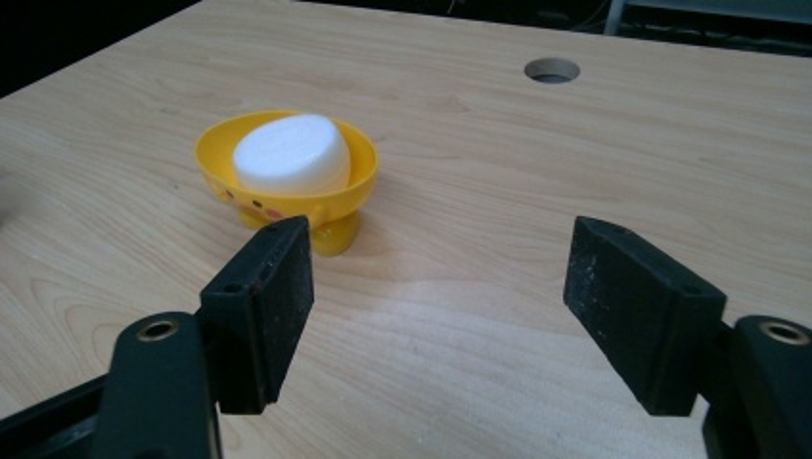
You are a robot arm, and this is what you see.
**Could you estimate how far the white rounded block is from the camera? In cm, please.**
23.0

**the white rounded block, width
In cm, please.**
6.5

